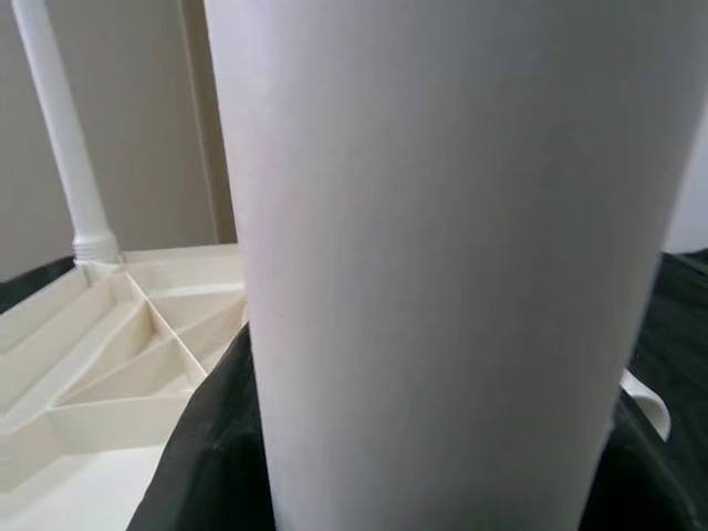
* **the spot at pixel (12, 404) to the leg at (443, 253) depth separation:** 23.0 centimetres
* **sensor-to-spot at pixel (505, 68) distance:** 4.1 centimetres
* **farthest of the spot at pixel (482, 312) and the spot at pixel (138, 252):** the spot at pixel (138, 252)
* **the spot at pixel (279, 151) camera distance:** 4.8 centimetres
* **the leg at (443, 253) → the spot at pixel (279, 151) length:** 2.1 centimetres
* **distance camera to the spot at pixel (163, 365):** 32.8 centimetres
